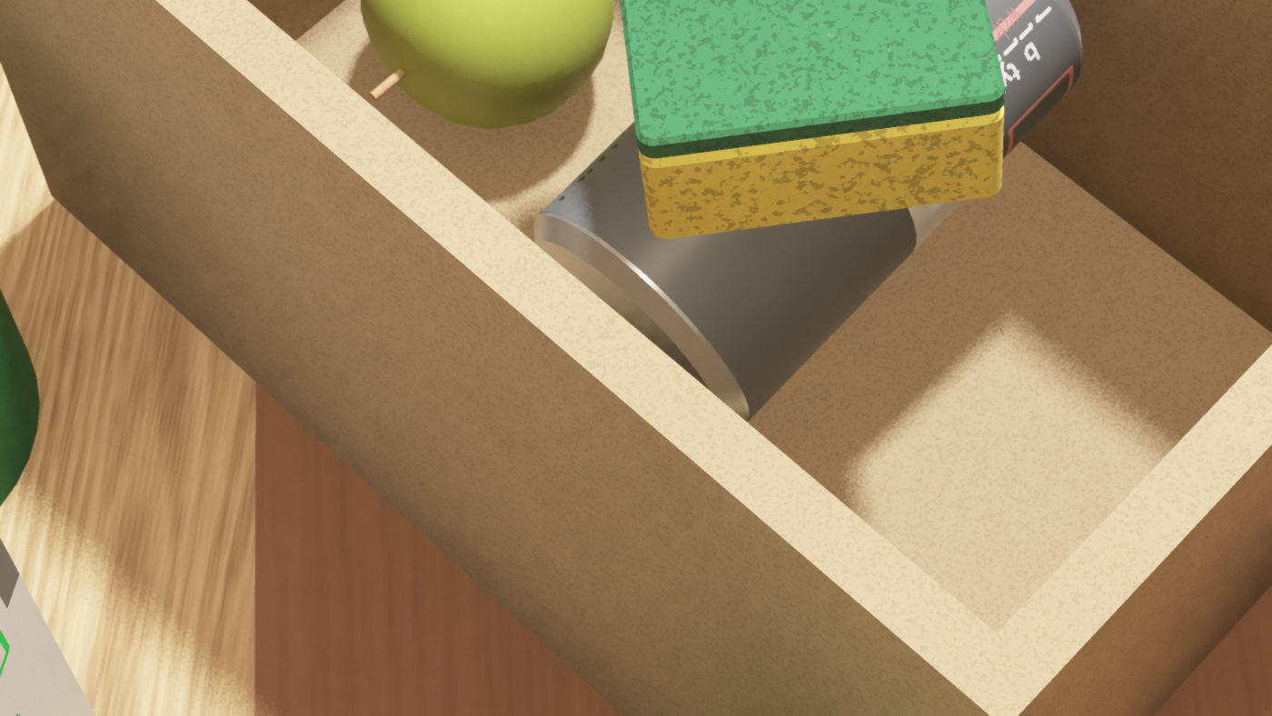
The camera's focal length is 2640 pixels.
front-most of the point at column 1088, row 403, the point at column 948, row 12: The point at column 948, row 12
real distance the point at column 515, row 568 to the point at column 216, row 379: 0.111 m
viewer distance to the point at column 732, row 646: 0.528 m
